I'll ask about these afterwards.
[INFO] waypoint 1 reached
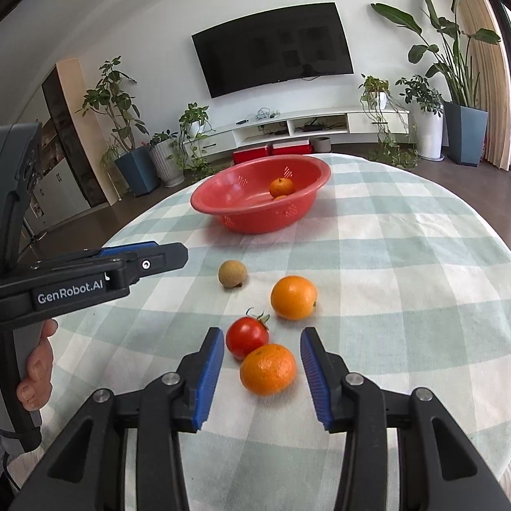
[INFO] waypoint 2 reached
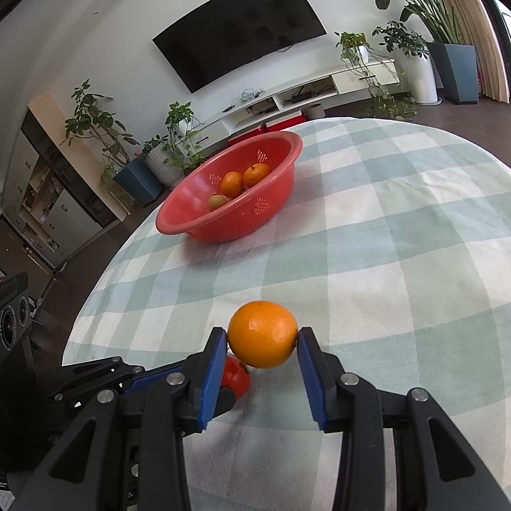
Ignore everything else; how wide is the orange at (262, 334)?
~0.035 m.
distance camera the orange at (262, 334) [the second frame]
~0.113 m.
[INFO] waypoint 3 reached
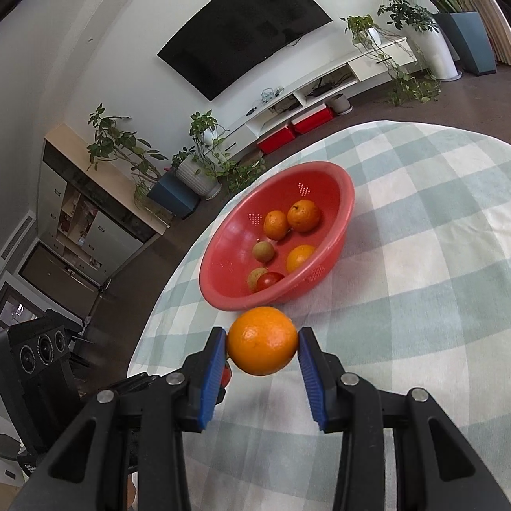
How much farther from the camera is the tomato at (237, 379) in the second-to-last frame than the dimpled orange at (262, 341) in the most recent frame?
0.024 m.
